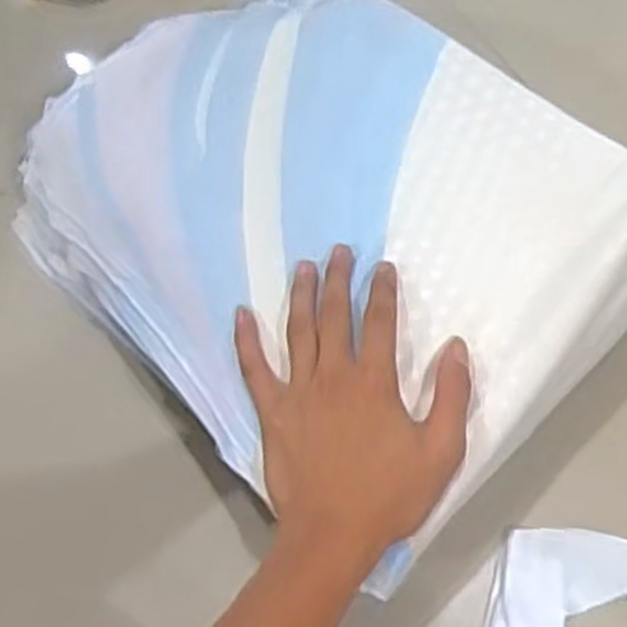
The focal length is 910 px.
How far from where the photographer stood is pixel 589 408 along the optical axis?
639 mm

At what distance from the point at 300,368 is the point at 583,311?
166 mm

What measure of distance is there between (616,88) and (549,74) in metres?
0.059

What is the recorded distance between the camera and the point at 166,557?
0.663m

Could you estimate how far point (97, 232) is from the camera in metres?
0.621

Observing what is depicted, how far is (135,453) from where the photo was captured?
68.7 cm

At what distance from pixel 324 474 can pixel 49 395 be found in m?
0.306

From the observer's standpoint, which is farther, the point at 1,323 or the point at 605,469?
the point at 1,323

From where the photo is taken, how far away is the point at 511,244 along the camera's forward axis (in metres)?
0.544

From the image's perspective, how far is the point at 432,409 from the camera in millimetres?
498

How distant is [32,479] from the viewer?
0.690 m

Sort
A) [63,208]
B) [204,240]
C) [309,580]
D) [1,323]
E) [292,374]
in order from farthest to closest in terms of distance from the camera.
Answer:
1. [1,323]
2. [63,208]
3. [204,240]
4. [292,374]
5. [309,580]

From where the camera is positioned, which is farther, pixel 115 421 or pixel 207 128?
pixel 115 421

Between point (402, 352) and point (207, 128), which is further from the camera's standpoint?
point (207, 128)

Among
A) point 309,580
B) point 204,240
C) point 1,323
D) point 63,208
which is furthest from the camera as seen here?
point 1,323

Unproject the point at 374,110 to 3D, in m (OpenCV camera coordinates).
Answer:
(0.041, -0.138, 0.611)

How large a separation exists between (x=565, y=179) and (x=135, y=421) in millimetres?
360

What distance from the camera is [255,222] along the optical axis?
57.6cm

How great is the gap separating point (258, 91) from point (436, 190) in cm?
14.7

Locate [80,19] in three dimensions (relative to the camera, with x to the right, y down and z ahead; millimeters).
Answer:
(-225, -286, 890)

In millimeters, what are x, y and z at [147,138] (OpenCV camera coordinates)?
(-111, -118, 614)

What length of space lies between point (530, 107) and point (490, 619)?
33.2 cm

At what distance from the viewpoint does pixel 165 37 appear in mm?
665
